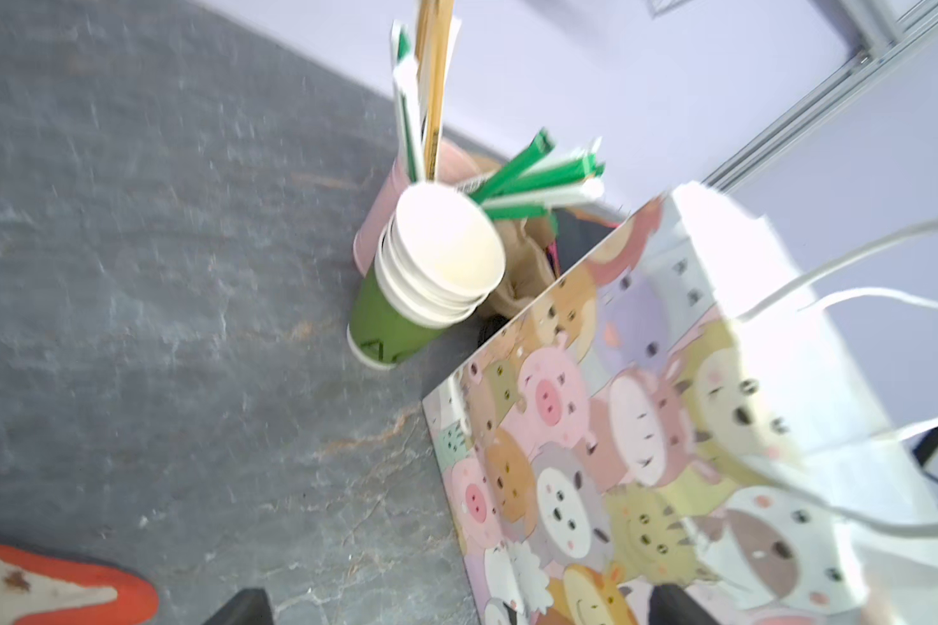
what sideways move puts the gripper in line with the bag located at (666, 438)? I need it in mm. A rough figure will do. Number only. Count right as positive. 103
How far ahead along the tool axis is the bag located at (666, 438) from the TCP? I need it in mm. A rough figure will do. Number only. 105
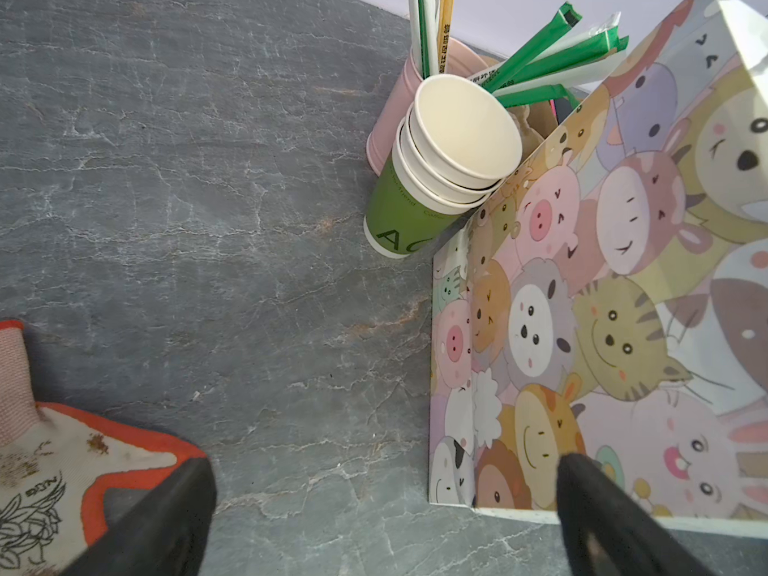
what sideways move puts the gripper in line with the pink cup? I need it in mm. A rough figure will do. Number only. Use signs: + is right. 92
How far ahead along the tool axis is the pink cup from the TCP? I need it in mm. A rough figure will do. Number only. 362
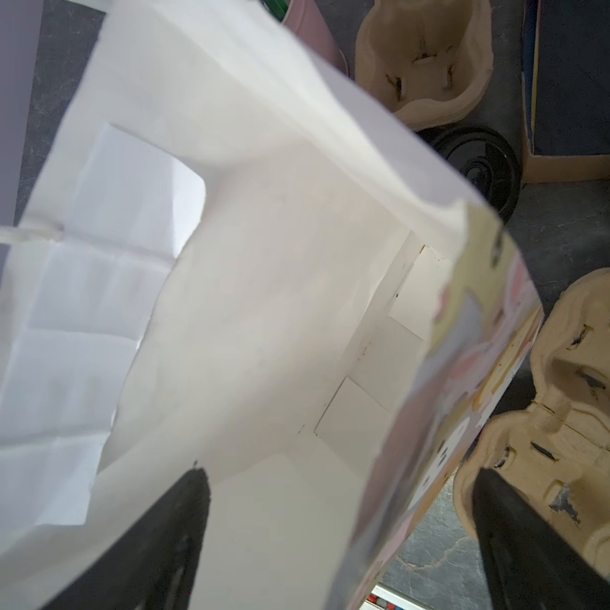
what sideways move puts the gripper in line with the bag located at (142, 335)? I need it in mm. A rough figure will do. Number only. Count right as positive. -75
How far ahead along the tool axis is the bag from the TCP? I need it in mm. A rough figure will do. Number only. 48
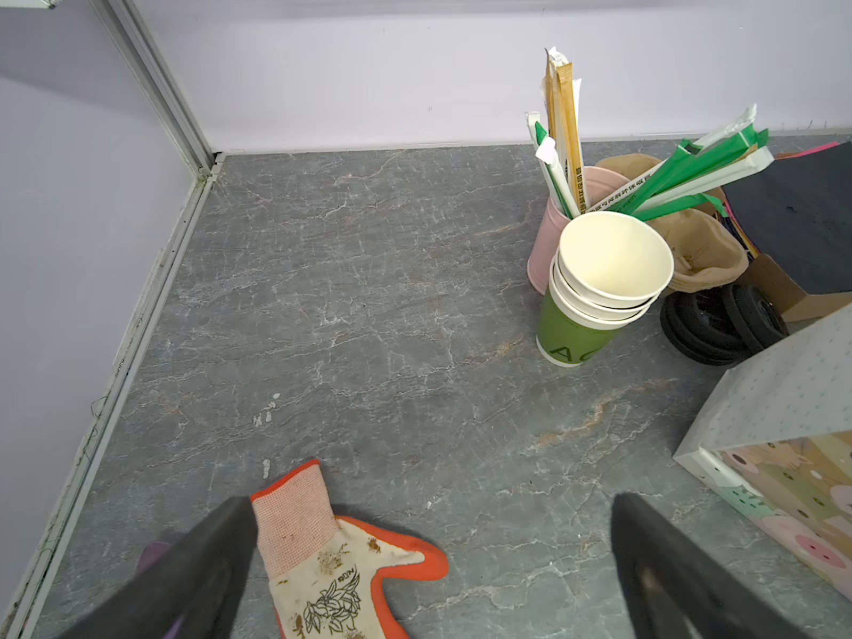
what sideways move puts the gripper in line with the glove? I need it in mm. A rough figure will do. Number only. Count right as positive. -75
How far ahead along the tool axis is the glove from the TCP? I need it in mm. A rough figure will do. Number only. 115
